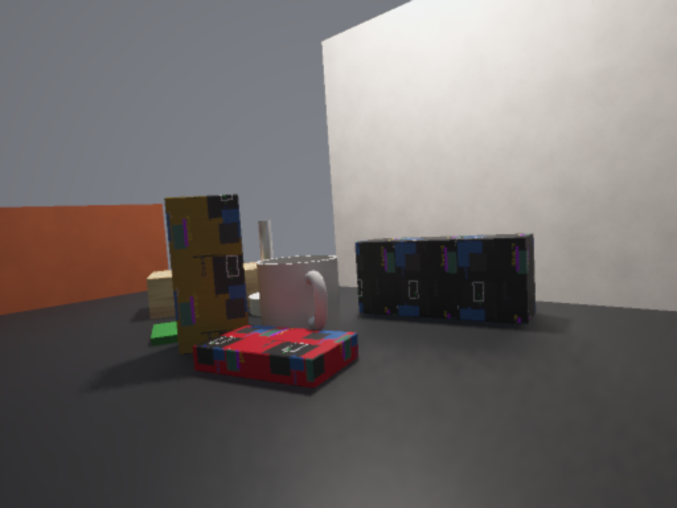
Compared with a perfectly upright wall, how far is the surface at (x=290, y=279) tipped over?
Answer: 0°
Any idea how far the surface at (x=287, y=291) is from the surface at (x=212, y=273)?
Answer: 63 mm
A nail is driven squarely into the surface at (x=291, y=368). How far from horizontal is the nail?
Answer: 0°
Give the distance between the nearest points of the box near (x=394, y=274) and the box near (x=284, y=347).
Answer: 129 mm
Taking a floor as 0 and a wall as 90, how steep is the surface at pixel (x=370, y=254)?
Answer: 90°
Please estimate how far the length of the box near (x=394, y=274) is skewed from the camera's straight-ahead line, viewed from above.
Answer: 58°
